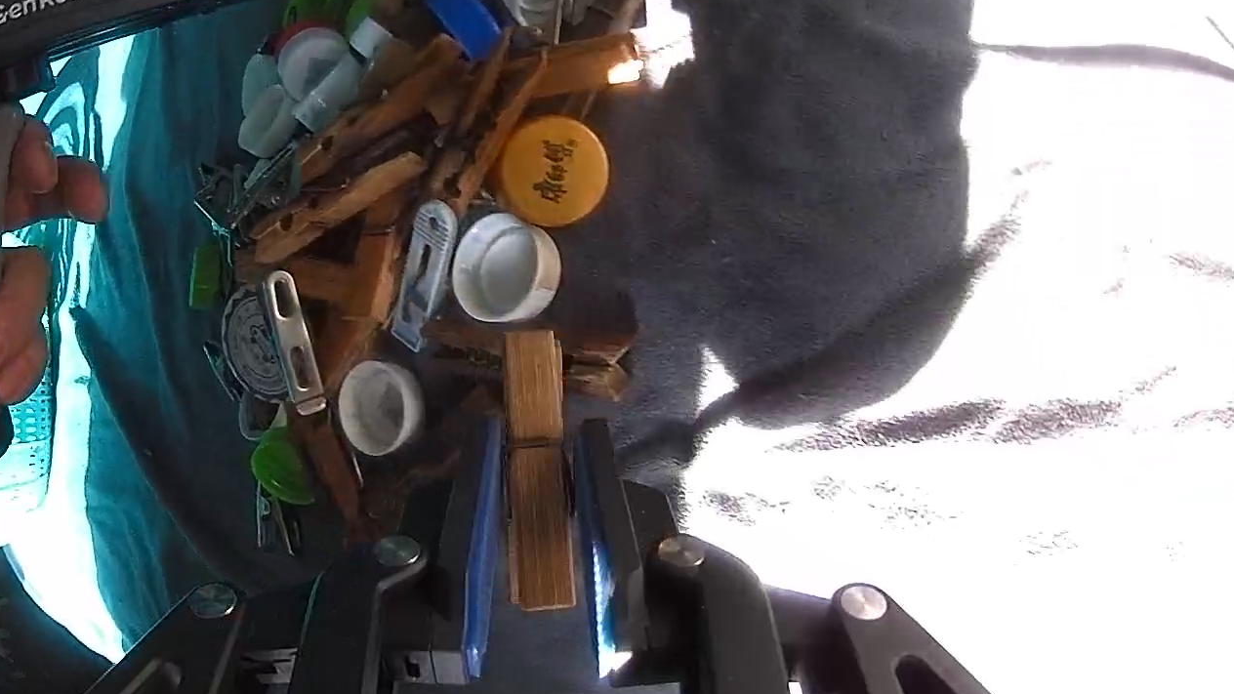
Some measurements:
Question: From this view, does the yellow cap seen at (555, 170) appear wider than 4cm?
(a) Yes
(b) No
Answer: (b) No

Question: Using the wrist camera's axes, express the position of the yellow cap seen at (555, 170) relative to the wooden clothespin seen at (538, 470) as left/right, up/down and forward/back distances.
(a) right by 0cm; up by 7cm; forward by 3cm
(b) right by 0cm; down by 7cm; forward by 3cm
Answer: (a) right by 0cm; up by 7cm; forward by 3cm

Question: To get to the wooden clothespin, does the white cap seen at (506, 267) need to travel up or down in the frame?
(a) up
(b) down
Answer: (b) down

